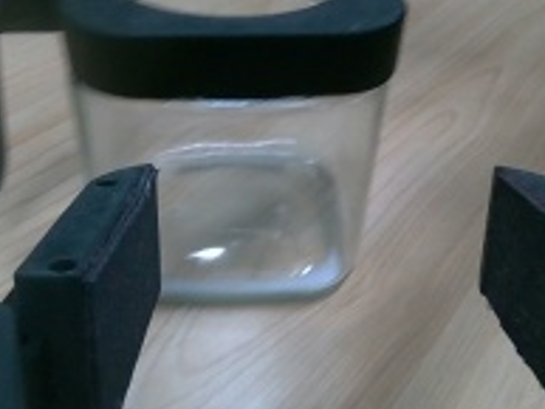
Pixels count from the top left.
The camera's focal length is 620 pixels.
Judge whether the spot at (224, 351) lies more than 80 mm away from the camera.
yes
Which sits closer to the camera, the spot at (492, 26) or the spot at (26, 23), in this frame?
the spot at (26, 23)
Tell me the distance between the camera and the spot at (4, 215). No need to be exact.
~194 mm
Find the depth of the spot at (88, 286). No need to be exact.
~69 mm
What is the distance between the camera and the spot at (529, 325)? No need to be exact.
~88 mm
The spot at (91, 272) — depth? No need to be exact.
~71 mm
